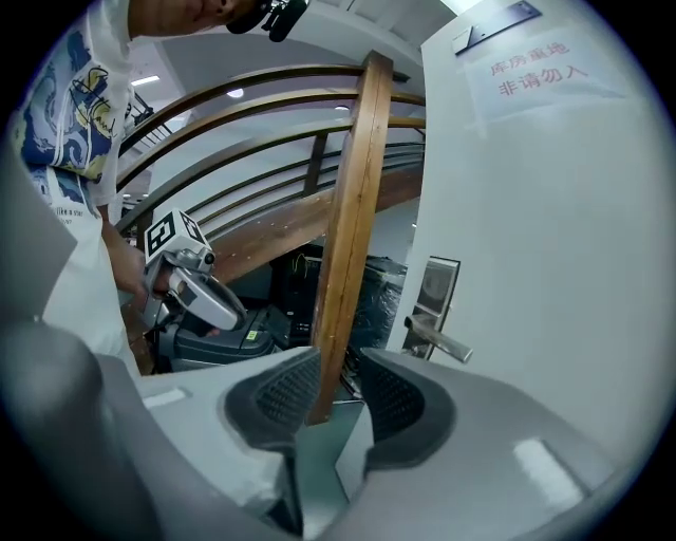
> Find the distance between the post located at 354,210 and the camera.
I'd estimate 0.61m.
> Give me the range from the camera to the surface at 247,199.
Looks like 1.60m.
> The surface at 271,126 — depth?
1.47m or so.
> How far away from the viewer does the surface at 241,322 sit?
The surface at 241,322 sits about 0.17m away.
